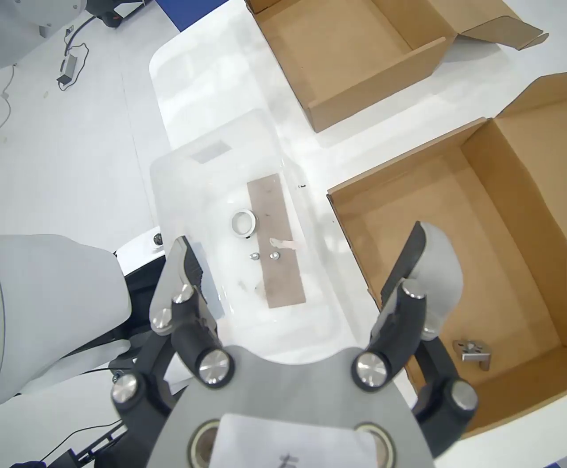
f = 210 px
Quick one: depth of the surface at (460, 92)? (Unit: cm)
31.5cm
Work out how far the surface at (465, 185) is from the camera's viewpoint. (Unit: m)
0.294m
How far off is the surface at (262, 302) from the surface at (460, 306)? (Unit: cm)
28.0cm
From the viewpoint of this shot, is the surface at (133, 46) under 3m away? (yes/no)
yes
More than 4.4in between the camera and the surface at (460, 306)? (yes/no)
yes
